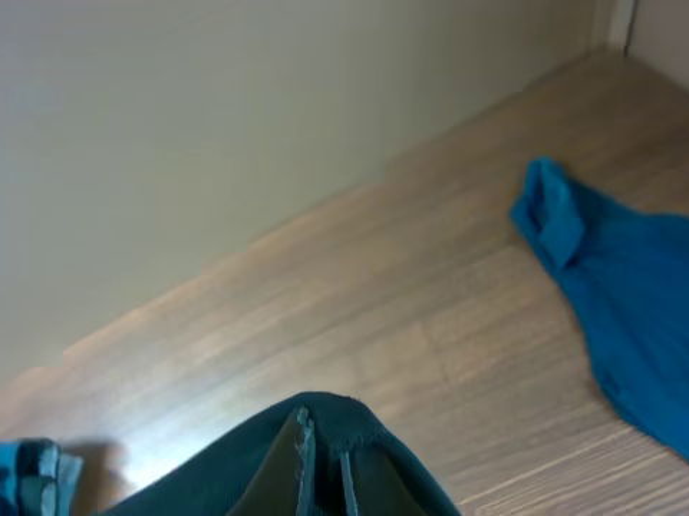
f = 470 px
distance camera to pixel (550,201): 24.4 inches
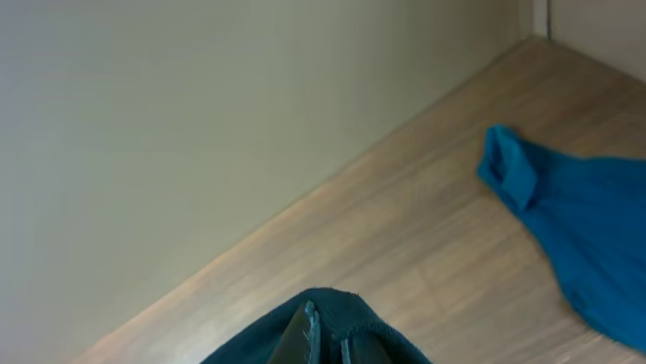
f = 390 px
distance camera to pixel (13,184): 23.8 inches
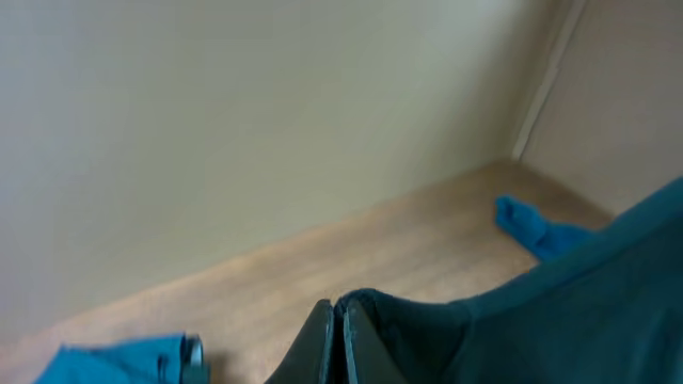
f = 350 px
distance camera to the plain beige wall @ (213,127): 24.2 inches
